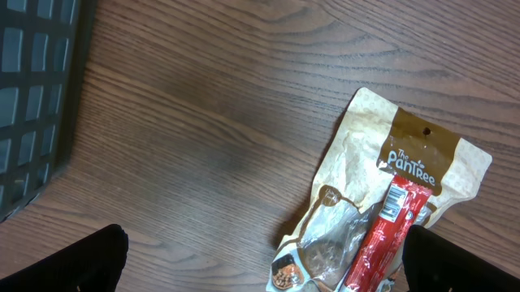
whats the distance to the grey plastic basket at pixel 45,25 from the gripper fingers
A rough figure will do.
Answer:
207 mm
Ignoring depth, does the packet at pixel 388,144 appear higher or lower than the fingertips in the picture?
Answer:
higher
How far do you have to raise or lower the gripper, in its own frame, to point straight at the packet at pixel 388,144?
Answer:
35 mm down
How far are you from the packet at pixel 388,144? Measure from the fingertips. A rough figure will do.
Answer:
199 mm
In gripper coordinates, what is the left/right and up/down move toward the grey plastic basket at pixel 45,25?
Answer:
148 mm to the left and 68 mm up
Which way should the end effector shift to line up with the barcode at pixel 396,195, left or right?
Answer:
right
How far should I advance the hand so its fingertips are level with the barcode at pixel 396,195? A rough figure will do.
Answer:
132 mm
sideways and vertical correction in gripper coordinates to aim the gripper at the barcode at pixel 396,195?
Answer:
128 mm to the right and 79 mm down
